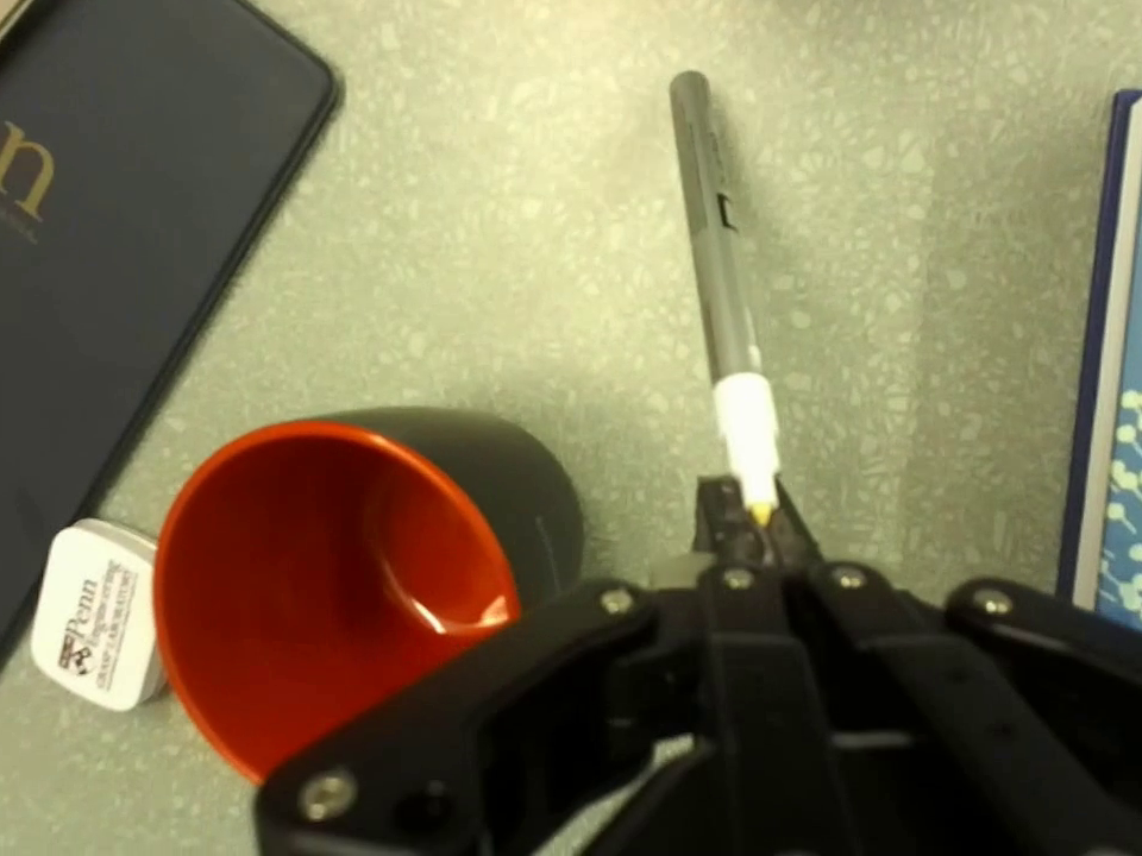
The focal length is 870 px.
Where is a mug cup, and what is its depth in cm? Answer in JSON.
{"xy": [325, 595], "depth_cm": 25.0}
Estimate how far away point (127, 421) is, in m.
0.291
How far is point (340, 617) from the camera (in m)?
0.251
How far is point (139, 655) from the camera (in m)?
0.293
